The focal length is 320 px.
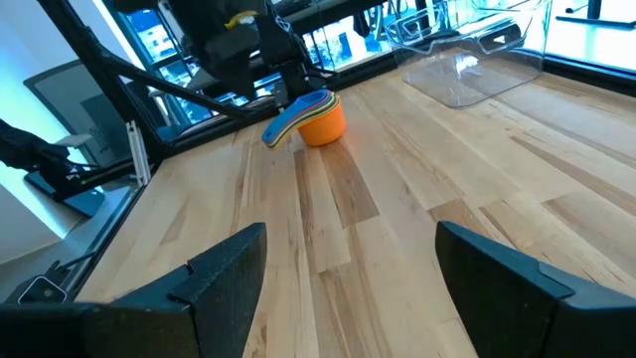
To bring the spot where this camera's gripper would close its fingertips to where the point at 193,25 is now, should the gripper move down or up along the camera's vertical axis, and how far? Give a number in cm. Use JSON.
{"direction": "up", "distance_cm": 19.8}

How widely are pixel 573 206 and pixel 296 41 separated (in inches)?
22.24

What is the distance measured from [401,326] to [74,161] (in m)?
0.867

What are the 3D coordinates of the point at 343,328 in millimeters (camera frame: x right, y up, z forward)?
(15, -119, 258)

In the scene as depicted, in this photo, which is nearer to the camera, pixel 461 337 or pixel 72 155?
pixel 461 337

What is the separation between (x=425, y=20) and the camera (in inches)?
23.76

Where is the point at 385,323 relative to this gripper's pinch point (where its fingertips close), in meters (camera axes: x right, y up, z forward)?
(0.037, -0.093, 0.140)

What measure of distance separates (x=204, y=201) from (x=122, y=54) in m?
3.155

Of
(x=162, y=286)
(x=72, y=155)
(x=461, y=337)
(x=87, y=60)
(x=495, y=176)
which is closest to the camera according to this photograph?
(x=162, y=286)

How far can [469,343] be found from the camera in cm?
21.7

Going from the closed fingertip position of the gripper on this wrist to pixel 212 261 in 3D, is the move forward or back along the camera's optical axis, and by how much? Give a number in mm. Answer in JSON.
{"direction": "back", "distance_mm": 34}

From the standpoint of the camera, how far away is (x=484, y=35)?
0.439 m

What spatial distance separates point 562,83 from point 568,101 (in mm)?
57

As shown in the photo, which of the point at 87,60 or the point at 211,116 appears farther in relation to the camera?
the point at 211,116

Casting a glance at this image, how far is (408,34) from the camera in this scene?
0.605 meters

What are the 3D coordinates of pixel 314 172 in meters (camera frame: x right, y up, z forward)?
(-0.014, 0.011, 0.473)

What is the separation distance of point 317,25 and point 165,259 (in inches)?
34.87

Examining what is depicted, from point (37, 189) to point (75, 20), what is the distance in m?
0.434

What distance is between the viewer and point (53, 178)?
2.462 feet

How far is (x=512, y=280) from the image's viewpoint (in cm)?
6.9

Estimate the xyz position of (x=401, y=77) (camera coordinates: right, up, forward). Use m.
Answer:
(0.162, 0.216, 0.671)

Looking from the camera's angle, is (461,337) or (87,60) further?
(87,60)

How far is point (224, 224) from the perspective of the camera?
17.43 inches

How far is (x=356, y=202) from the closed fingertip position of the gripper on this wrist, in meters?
0.276

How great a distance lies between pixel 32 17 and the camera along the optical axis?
204.2 centimetres

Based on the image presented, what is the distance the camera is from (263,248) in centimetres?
10.3

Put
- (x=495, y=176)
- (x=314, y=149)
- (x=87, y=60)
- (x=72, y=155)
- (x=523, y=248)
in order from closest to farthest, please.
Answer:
(x=523, y=248) → (x=495, y=176) → (x=314, y=149) → (x=87, y=60) → (x=72, y=155)
